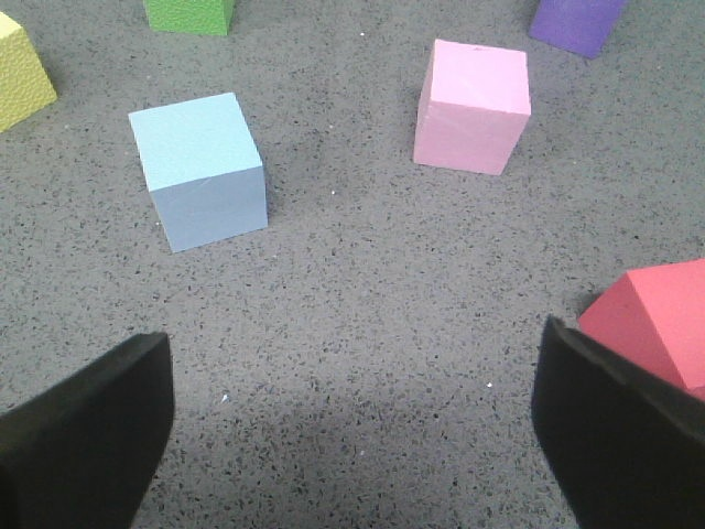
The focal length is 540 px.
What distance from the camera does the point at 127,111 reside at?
0.385 m

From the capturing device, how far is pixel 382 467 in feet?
0.888

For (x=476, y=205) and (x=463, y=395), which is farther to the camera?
(x=476, y=205)

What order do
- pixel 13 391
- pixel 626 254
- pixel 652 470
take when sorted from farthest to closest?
1. pixel 626 254
2. pixel 13 391
3. pixel 652 470

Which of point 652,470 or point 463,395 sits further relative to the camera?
point 463,395

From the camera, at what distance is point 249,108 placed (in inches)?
15.59

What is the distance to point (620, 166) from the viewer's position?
39.3 cm

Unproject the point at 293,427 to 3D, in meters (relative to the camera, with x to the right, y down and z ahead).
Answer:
(-0.031, 0.096, 0.278)

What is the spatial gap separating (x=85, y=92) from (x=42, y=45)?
0.064 m

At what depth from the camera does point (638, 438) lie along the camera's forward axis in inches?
2.98

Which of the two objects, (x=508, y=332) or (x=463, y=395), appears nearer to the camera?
(x=463, y=395)

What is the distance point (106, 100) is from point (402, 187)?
22.1 centimetres

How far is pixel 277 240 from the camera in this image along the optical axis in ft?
1.106

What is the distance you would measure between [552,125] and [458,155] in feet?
0.314

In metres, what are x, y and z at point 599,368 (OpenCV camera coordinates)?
(0.038, 0.020, 0.085)

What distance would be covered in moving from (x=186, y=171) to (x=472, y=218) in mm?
183

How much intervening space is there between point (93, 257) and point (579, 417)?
0.301 meters

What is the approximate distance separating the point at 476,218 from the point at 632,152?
0.142m

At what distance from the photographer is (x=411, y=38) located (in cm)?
45.4

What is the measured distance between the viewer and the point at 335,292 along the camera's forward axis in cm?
32.1

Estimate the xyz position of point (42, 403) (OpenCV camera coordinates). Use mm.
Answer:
(-41, 22, 72)

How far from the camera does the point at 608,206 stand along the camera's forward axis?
14.67 inches

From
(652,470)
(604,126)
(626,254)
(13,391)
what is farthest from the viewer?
(604,126)
